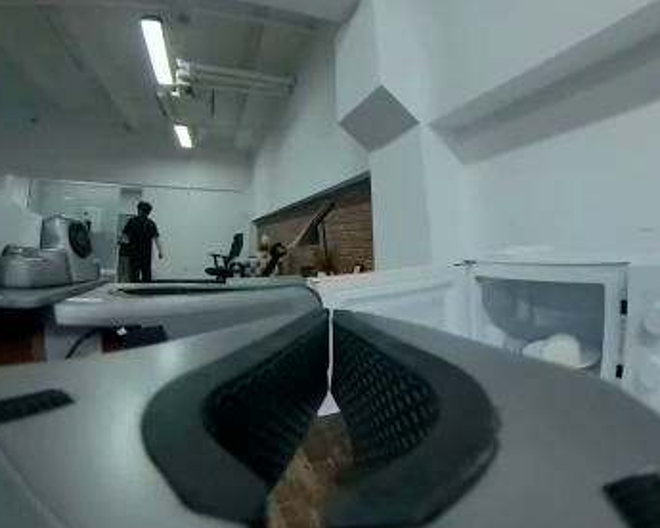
(1) What distance is the surface at (385, 247) from the camera at?
[A] 66.3 centimetres
[B] 124.5 centimetres
Solution: B
(2) distance from camera to the surface at (523, 207)?
[A] 80.1 centimetres
[B] 37.4 centimetres
Solution: A
(3) Which sits closer to the camera, the surface at (458, 322) or the surface at (419, 125), in this frame?
[A] the surface at (419, 125)
[B] the surface at (458, 322)
Solution: B
